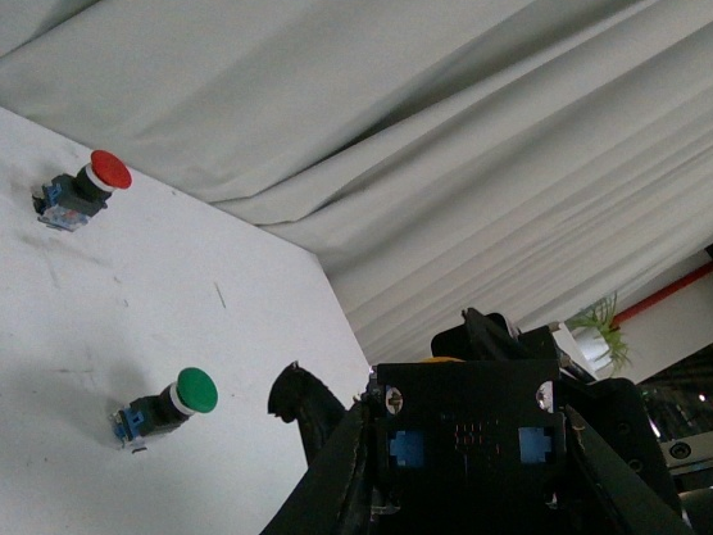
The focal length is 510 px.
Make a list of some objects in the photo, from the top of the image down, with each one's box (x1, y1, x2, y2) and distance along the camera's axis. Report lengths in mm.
- red push button: [91, 150, 132, 190]; 436 mm
- green push button: [177, 367, 218, 413]; 386 mm

